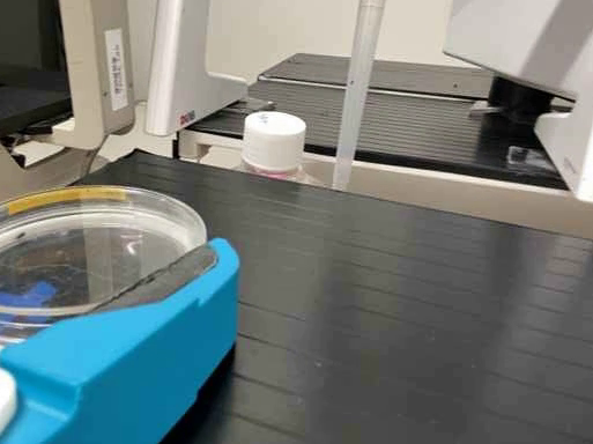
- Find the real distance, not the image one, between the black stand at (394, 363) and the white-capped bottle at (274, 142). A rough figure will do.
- Roughly 17cm
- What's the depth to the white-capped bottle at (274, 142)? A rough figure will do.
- Roughly 32cm
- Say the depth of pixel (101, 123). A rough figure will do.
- Roughly 32cm
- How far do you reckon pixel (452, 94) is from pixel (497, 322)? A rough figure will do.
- Roughly 45cm
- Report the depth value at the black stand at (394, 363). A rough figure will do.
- Roughly 18cm
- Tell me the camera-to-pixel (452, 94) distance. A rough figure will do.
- Roughly 60cm
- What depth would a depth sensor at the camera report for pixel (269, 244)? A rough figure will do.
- Roughly 24cm
